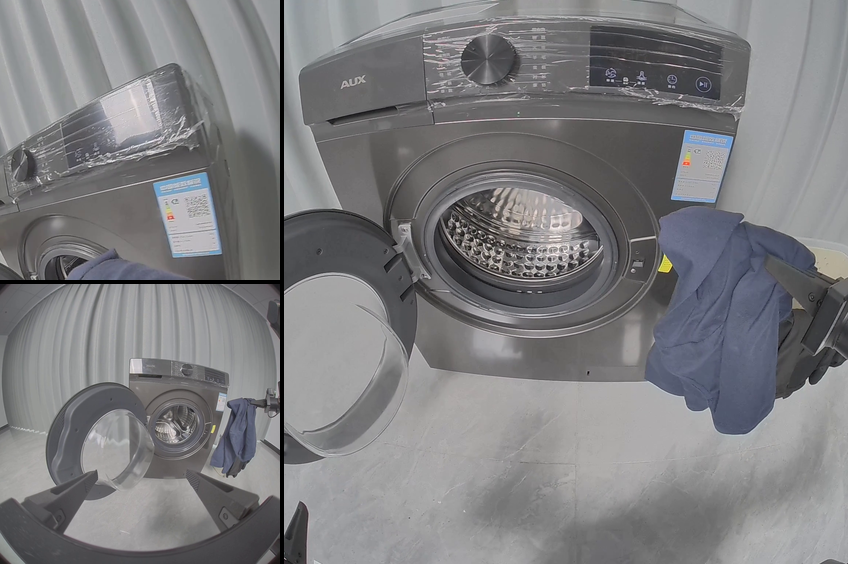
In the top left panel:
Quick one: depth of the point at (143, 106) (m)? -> 0.260 m
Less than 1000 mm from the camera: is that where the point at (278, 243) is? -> Yes
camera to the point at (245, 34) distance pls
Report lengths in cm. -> 66.4 cm
